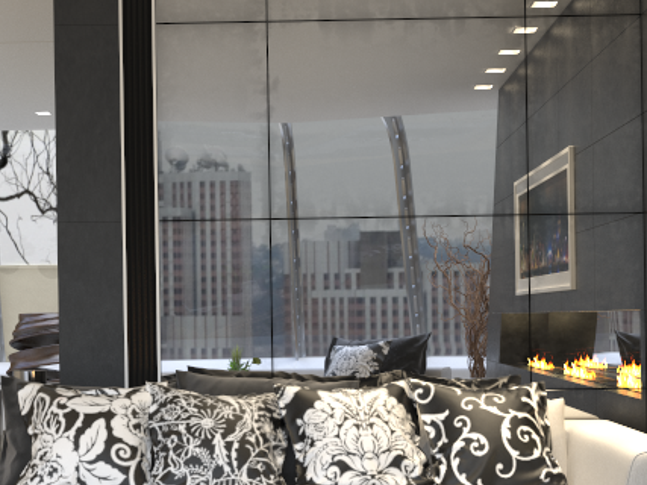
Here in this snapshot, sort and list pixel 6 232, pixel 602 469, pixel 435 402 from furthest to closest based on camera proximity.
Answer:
pixel 6 232 > pixel 435 402 > pixel 602 469

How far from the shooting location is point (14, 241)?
13.8m

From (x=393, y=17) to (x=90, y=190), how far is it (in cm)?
155

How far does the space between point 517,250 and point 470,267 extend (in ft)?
0.72

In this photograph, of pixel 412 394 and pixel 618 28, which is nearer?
pixel 412 394

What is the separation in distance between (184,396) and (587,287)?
1907 mm

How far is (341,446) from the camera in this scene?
5143 mm

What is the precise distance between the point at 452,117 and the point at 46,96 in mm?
5277

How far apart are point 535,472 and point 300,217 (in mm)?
1562

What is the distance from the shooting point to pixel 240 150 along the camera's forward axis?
5998 millimetres

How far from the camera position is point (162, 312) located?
5.96 meters

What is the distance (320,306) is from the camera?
5962 mm

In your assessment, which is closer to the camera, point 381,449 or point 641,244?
point 381,449

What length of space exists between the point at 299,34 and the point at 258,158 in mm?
580

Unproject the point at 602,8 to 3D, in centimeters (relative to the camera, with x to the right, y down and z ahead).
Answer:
(123, -103, 604)

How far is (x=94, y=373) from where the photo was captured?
5.94m

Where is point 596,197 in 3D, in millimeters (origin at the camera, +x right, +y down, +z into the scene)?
(1207, -195, 5998)

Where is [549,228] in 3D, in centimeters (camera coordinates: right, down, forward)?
(100, -6, 599)

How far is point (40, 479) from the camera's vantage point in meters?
5.04

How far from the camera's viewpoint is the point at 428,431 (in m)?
5.36

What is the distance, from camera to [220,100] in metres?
6.01

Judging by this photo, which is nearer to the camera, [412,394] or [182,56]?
[412,394]

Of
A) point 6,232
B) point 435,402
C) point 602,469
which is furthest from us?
point 6,232
